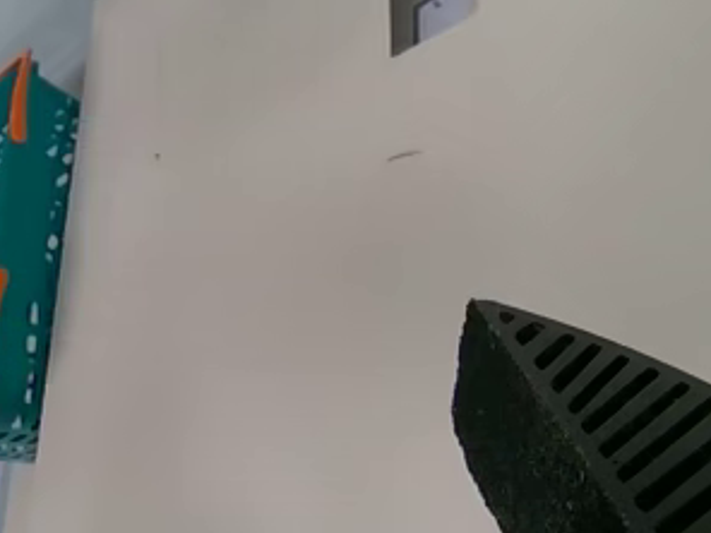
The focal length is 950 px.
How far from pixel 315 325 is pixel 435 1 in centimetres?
20.3

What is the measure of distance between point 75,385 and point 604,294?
44.0cm

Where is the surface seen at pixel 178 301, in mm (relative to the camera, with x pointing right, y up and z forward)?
(-126, -25, 661)

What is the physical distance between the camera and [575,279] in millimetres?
459

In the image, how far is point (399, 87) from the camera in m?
0.578

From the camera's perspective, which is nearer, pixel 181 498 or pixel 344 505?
pixel 344 505

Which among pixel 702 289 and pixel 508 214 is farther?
pixel 508 214

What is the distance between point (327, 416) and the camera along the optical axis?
0.533 meters

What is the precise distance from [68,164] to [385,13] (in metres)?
0.370

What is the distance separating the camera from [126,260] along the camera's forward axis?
2.379 feet

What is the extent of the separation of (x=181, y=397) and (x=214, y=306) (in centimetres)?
6.6

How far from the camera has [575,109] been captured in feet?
1.605

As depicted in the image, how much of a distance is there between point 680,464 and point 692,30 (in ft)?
1.353

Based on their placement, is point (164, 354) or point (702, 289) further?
point (164, 354)

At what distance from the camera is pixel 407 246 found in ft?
1.750

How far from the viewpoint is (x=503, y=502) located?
0.110 metres

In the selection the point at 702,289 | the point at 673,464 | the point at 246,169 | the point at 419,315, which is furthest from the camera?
the point at 246,169

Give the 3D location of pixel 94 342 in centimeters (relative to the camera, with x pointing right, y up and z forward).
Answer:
(-20.5, -5.9, 72.3)

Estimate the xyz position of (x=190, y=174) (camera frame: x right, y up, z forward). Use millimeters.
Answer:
(-123, 68, 700)

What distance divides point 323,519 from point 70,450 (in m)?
0.275

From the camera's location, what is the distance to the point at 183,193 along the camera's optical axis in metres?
0.700

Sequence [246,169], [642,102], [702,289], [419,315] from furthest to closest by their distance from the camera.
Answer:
[246,169], [419,315], [642,102], [702,289]

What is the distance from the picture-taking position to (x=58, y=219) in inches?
31.94
